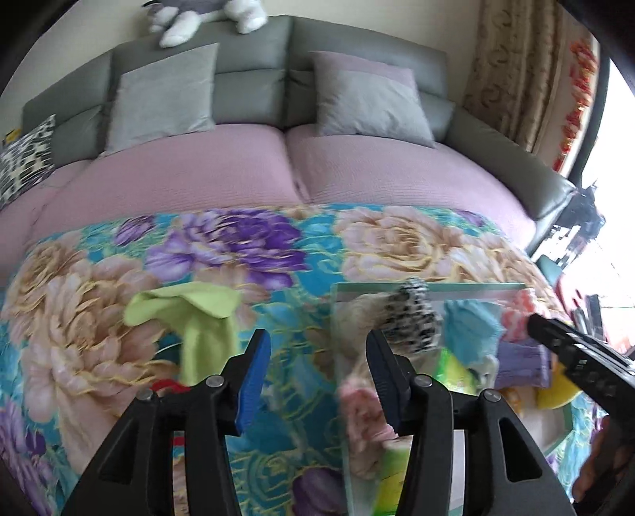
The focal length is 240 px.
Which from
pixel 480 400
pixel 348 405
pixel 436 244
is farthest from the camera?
pixel 436 244

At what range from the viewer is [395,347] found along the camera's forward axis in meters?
0.180

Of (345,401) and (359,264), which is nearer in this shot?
(345,401)

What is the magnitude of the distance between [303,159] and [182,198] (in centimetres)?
31.1

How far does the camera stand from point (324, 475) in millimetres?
143

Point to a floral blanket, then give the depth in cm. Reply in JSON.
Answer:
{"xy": [119, 298], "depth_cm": 21.5}

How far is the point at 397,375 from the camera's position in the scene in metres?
0.081

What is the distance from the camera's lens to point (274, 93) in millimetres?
698

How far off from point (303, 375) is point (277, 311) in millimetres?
70

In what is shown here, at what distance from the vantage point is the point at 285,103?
736 mm

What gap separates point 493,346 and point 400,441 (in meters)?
0.117

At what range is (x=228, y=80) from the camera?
62.3cm

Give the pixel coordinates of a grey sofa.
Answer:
(254,52)

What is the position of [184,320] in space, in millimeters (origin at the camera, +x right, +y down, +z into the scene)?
(-125, 45, 205)

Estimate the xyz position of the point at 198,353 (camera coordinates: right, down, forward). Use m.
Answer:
(-0.105, 0.071, 0.191)

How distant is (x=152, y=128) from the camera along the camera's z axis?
1.688ft

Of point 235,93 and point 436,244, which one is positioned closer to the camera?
point 436,244

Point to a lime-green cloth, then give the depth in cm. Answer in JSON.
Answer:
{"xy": [191, 314], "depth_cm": 20.6}

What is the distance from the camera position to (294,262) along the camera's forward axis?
0.282 metres

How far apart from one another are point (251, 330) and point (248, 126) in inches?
28.50
